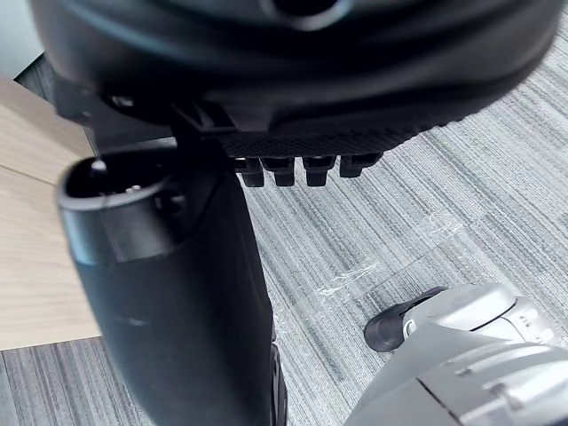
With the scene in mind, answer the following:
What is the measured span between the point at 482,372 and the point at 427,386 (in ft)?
0.091

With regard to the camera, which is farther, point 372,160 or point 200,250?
point 372,160

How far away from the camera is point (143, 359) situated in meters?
0.061

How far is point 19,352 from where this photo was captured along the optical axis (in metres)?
0.748

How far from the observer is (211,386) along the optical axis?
6.8 cm

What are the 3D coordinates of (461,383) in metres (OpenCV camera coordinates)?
(0.084, 0.082, 0.130)

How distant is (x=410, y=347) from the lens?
0.647 ft

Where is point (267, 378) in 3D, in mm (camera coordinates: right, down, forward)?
(-7, 54, 88)

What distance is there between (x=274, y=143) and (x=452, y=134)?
663mm

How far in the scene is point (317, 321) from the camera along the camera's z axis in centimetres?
57.4

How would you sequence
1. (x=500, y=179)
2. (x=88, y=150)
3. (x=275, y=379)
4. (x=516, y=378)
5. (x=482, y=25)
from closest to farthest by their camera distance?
1. (x=482, y=25)
2. (x=275, y=379)
3. (x=516, y=378)
4. (x=500, y=179)
5. (x=88, y=150)

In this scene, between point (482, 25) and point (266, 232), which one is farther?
point (266, 232)

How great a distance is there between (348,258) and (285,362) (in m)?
0.261

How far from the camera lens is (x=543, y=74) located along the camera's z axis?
58.1 centimetres

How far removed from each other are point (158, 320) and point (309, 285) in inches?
21.94

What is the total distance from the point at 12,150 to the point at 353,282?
0.768 meters

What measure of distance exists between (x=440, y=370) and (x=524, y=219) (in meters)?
0.542

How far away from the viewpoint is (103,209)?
0.050 m

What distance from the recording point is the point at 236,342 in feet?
0.237

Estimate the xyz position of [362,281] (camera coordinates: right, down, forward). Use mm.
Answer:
(156, 139, 570)

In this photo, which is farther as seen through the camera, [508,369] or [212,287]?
[508,369]

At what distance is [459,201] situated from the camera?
0.561 m

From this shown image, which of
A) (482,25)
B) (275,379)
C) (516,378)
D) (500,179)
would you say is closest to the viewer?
(482,25)
